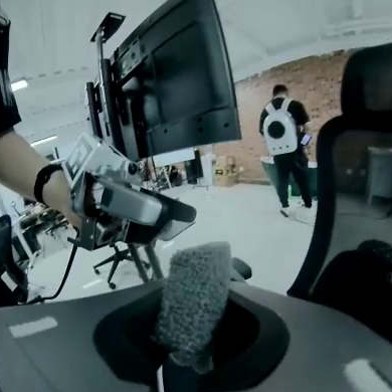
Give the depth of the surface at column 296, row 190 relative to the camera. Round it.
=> 2.3 metres
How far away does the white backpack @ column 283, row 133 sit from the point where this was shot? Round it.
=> 1.3 metres
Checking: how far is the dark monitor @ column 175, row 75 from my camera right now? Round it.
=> 0.5 metres
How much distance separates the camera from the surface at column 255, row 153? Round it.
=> 3.3 metres
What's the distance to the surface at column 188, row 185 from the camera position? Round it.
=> 4.6 metres
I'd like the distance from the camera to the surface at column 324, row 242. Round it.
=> 0.3 metres
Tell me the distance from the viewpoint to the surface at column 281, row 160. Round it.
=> 1.7 metres
